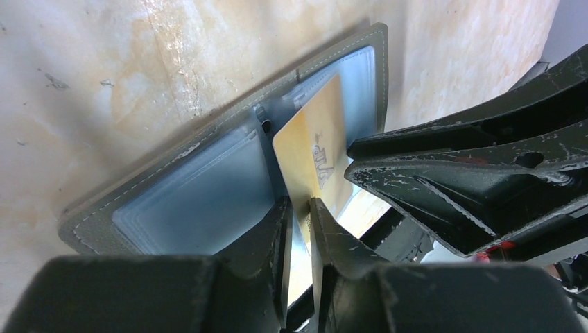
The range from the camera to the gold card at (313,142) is 0.140 m.
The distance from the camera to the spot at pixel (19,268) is 0.087 m.
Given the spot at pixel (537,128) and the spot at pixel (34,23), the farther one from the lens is the spot at pixel (537,128).
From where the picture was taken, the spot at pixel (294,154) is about 0.130 m away.
